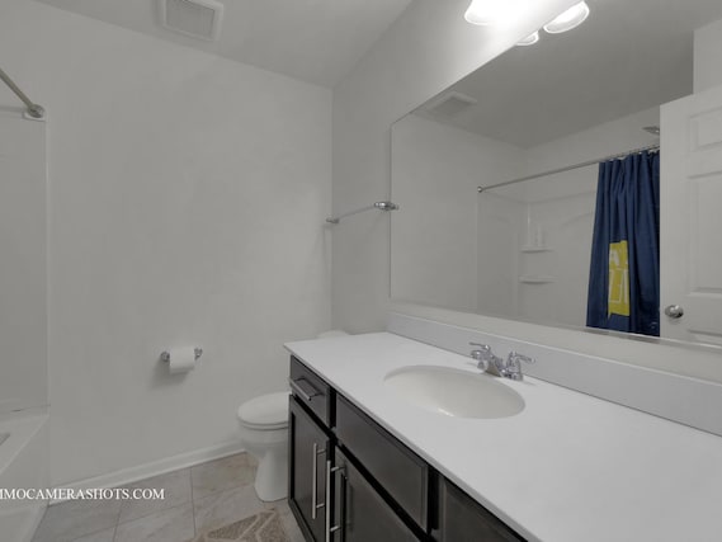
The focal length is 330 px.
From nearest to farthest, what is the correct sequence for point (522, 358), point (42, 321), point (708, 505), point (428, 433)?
1. point (708, 505)
2. point (428, 433)
3. point (522, 358)
4. point (42, 321)

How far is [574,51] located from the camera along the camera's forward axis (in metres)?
0.99

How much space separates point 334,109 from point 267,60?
521 mm

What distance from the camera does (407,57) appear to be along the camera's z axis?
164 centimetres

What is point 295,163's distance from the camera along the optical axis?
220 centimetres

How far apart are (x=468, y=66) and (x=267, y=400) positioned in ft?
6.12

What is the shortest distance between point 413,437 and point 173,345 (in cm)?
167

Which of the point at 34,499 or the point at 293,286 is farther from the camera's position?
the point at 293,286

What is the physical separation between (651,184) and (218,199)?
76.8 inches

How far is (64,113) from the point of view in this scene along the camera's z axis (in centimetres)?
159

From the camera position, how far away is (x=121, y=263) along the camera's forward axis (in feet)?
5.66

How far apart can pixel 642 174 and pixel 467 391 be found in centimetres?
76

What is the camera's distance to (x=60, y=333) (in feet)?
5.22

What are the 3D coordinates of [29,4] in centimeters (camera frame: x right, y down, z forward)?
(-155, -125, 152)

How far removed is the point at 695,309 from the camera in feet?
2.47

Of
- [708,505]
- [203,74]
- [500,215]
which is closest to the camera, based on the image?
[708,505]

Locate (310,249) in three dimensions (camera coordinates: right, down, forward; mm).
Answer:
(-354, -150, 2271)

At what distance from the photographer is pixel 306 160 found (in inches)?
88.5

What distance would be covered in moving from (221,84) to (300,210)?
0.87 metres

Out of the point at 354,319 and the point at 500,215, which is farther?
the point at 354,319

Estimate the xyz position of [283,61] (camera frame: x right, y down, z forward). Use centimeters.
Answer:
(-48, -129, 202)

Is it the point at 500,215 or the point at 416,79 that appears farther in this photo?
the point at 416,79

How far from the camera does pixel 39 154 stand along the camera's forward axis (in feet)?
5.00
